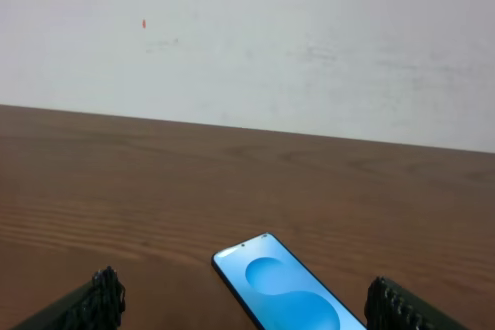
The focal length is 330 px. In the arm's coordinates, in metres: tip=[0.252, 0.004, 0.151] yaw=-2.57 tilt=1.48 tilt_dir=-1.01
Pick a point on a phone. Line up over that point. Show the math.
Phone: pixel (309, 328)
Going straight down, the gripper lands: below the image
Error right in the image ≈ 0.067 m
Error up in the image ≈ 0.096 m
Image right, in the arm's axes = (cos(yaw), sin(yaw)) = (cos(-2.57), sin(-2.57)) = (-0.841, -0.541)
Image up, in the arm's axes = (-sin(yaw), cos(yaw)) = (0.541, -0.841)
Move = error right · image right + error up · image up = 0.067 · (-0.841, -0.541) + 0.096 · (0.541, -0.841) = (-0.004, -0.117) m
Goal = tip + move = (0.252, 0.004) + (-0.004, -0.117) = (0.248, -0.113) m
Distance to move = √((-0.004)² + (-0.117)²) = 0.117 m
Lined up already (within 0.02 m)? 0.117 ≥ 0.02, so no
